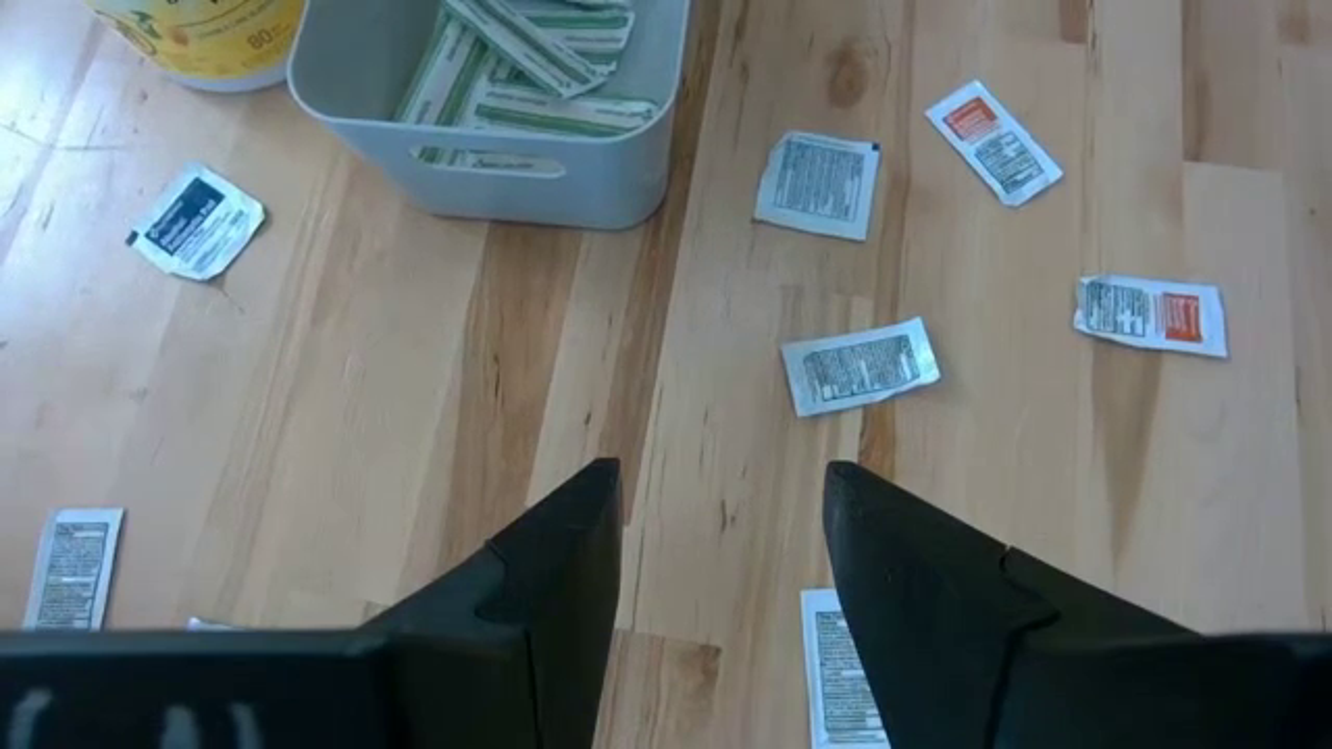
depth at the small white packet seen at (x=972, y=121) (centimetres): 31.2
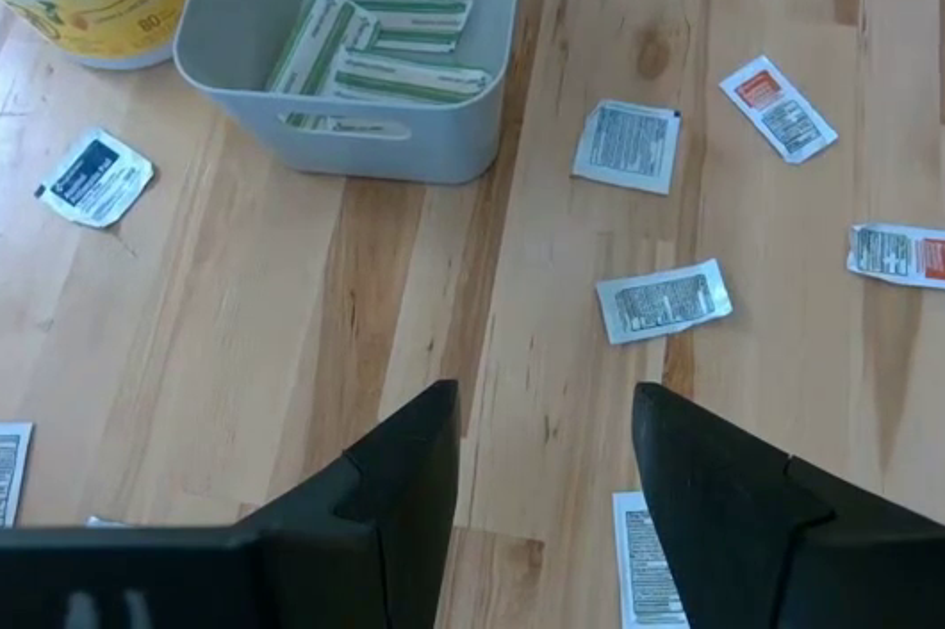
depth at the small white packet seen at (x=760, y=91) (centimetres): 31.2
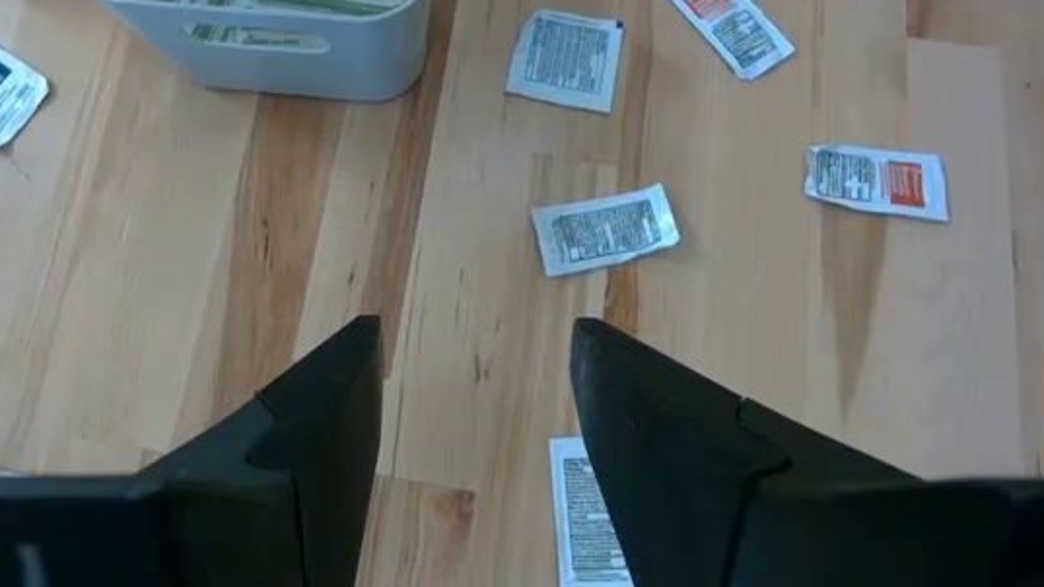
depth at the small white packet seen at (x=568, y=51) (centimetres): 30.8
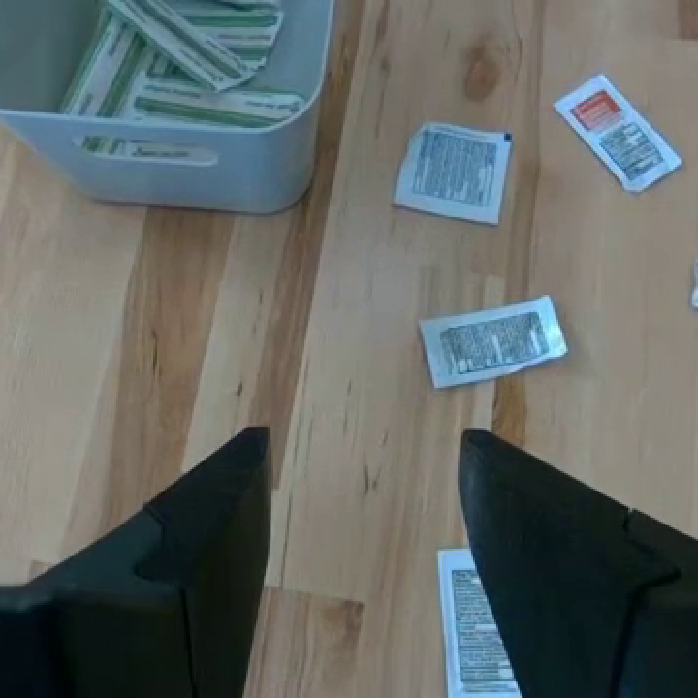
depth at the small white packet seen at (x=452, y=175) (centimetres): 30.7
